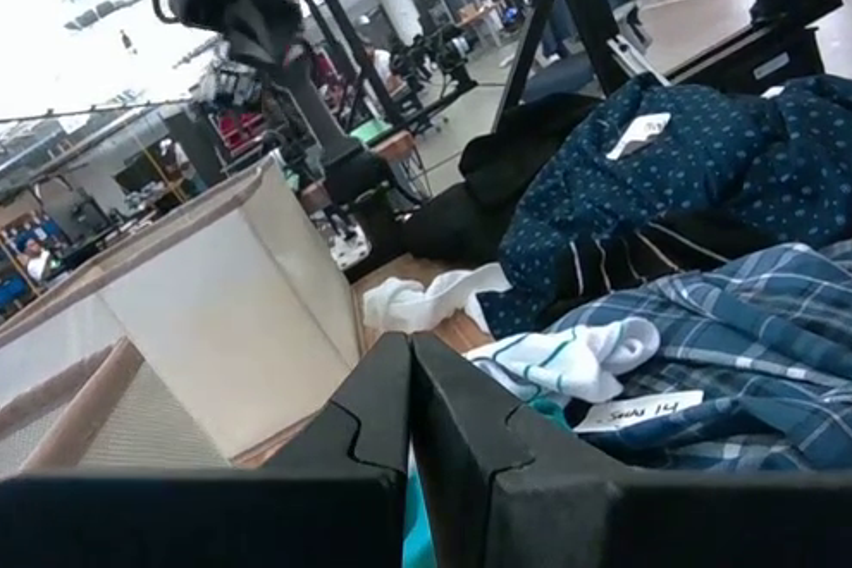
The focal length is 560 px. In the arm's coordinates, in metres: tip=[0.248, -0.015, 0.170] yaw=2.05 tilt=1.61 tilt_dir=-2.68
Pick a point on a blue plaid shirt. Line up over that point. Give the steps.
Blue plaid shirt: at (784, 326)
Going straight down, the gripper lands: below the picture
Gap right in the picture ≈ 0.124 m
Gap up in the picture ≈ 0.122 m
Picture right, in the arm's axes = (cos(yaw), sin(yaw)) = (cos(2.05), sin(2.05)) = (-0.461, 0.887)
Picture up, in the arm's axes = (-sin(yaw), cos(yaw)) = (-0.887, -0.461)
Move = gap right × picture right + gap up × picture up = 0.124 × (-0.461, 0.887) + 0.122 × (-0.887, -0.461) = (-0.165, 0.054) m
New position = tip + move = (0.248, -0.015) + (-0.165, 0.054) = (0.083, 0.039) m
Length of the move = √((-0.165)² + 0.054²) = 0.174 m
Lined up before the move (within 0.02 m)? 0.174 ≥ 0.02, so no
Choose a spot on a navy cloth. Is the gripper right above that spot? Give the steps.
Navy cloth: at (789, 160)
Going straight down, the gripper lands: below the picture
Gap right in the picture ≈ 0.224 m
Gap up in the picture ≈ 0.251 m
Picture right, in the arm's axes = (cos(yaw), sin(yaw)) = (cos(2.05), sin(2.05)) = (-0.461, 0.887)
Picture up, in the arm's axes = (-sin(yaw), cos(yaw)) = (-0.887, -0.461)
Move = gap right × picture right + gap up × picture up = 0.224 × (-0.461, 0.887) + 0.251 × (-0.887, -0.461) = (-0.326, 0.083) m
New position = tip + move = (0.248, -0.015) + (-0.326, 0.083) = (-0.078, 0.068) m
Length of the move = √((-0.326)² + 0.083²) = 0.336 m
Lined up (within 0.02 m)? 0.336 ≥ 0.02, so no
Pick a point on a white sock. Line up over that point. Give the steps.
White sock: at (567, 364)
Going straight down, the gripper lands: below the picture
Gap right in the picture ≈ 0.037 m
Gap up in the picture ≈ 0.138 m
Picture right, in the arm's axes = (cos(yaw), sin(yaw)) = (cos(2.05), sin(2.05)) = (-0.461, 0.887)
Picture up, in the arm's axes = (-sin(yaw), cos(yaw)) = (-0.887, -0.461)
Move = gap right × picture right + gap up × picture up = 0.037 × (-0.461, 0.887) + 0.138 × (-0.887, -0.461) = (-0.139, -0.031) m
New position = tip + move = (0.248, -0.015) + (-0.139, -0.031) = (0.109, -0.046) m
Length of the move = √((-0.139)² + (-0.031)²) = 0.142 m
Lined up before the move (within 0.02 m)? 0.142 ≥ 0.02, so no
